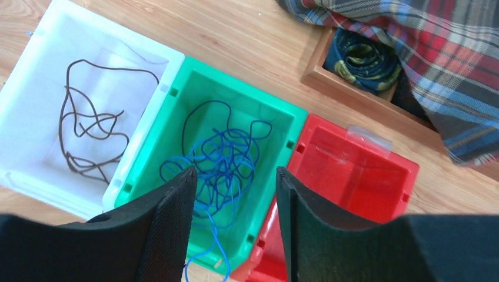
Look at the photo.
1. which is farther from the gripper fingertips, the red bin at [353, 170] or the green bin at [241, 89]?
red bin
2. If you had to move the white bin at [112, 41] by hand to line it up with the gripper, which sideways direction in the image would you move it?
right
3. In the image, should the green bin at [241, 89] move up or down to reach the white bin at [112, 41]?
up
4. So if the arm pushes the gripper 30 centimetres forward, do the fingertips end up past the white bin at [112, 41] or not? Yes or no?
Yes
